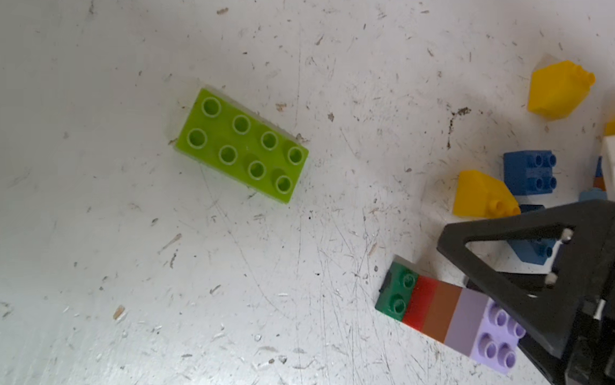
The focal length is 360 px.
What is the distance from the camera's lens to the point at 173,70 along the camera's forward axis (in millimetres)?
187

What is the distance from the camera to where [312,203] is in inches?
8.42

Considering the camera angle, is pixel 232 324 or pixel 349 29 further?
pixel 349 29

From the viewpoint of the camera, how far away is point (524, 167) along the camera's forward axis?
0.26m

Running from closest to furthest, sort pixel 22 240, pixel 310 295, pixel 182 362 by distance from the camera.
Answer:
1. pixel 22 240
2. pixel 182 362
3. pixel 310 295

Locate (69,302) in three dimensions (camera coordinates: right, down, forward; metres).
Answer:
(-0.107, 0.047, 0.169)

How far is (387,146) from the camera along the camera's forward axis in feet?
0.77

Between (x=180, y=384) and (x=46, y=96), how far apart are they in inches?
5.57

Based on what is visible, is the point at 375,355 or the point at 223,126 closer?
the point at 223,126

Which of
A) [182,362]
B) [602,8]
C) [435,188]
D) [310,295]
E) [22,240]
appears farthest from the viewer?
[602,8]

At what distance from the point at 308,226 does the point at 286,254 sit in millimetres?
20

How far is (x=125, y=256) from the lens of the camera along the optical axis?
0.18m

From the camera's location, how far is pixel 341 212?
221 millimetres

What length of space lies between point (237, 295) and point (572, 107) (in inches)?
11.34

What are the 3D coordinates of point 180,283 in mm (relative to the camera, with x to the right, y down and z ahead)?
(-64, 44, 187)

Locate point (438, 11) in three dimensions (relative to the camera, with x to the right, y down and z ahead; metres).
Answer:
(0.093, -0.118, 0.250)

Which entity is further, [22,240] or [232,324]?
[232,324]

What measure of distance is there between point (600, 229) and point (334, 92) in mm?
151

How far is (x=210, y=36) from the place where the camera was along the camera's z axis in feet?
0.64

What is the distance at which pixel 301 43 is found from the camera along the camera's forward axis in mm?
212

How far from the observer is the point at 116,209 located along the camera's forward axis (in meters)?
0.18

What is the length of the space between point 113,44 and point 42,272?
102 millimetres

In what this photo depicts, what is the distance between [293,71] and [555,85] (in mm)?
207
